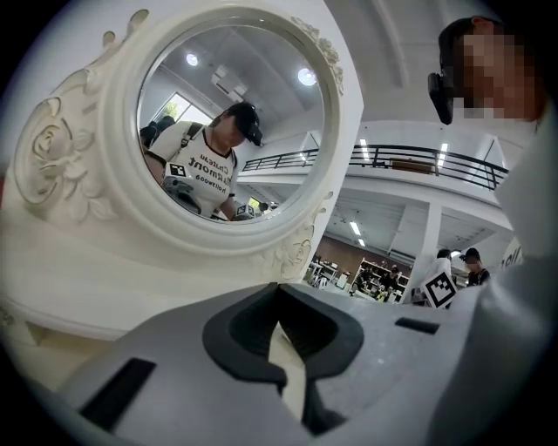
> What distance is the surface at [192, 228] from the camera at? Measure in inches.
Approximately 6.3 in.
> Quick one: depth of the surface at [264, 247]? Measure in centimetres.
Approximately 26.7 cm.
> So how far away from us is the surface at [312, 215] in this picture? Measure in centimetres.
Approximately 36.8 cm.
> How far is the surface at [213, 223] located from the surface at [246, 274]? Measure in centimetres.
Approximately 13.7 cm.
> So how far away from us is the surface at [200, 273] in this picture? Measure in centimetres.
Approximately 19.4 cm.
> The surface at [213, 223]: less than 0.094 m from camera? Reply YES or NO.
NO.
